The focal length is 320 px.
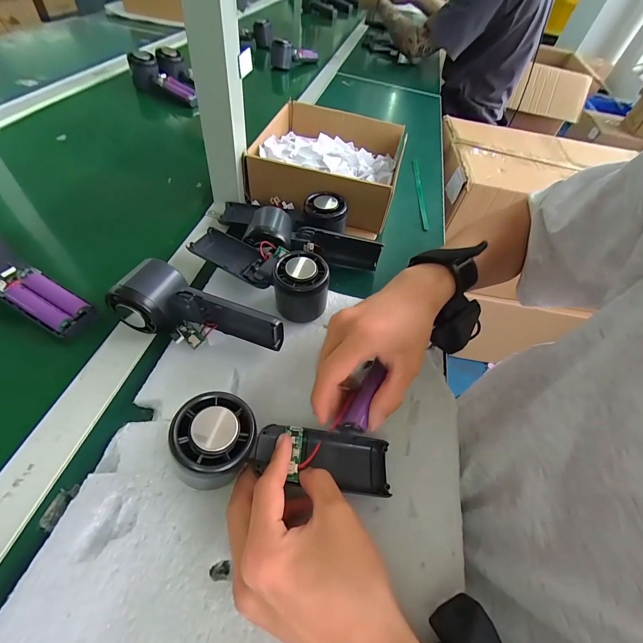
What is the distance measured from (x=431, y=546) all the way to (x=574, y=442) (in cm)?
12.4

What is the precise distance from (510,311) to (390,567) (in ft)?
2.22

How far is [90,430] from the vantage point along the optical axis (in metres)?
0.27

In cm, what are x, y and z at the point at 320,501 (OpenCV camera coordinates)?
(-0.1, 11.1, 19.8)

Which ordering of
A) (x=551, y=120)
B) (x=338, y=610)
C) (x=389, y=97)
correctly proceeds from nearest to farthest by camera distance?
(x=338, y=610)
(x=389, y=97)
(x=551, y=120)

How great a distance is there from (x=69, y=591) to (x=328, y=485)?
6.71 inches

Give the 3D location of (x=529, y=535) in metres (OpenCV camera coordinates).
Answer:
(0.145, 0.149, 0.223)

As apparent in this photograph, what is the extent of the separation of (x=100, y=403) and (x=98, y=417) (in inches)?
0.46

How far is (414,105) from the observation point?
0.91 m

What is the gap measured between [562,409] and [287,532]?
202 millimetres

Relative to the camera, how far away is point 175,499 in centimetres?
23.3

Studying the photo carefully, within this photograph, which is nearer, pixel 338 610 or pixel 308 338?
pixel 338 610

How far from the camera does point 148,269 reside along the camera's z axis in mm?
300

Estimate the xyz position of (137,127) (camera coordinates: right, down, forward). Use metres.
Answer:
(-0.420, -0.442, 0.730)

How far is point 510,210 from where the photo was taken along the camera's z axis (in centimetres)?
34.8

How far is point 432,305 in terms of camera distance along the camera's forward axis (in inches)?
10.24

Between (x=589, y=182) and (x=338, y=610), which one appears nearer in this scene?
(x=338, y=610)

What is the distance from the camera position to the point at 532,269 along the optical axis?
0.32 metres

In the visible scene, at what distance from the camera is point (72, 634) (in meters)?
0.18

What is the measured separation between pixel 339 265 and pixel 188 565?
324 mm

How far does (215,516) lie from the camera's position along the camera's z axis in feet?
0.76

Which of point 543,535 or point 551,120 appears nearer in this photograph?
point 543,535

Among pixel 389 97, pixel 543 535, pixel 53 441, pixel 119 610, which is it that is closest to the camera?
pixel 119 610
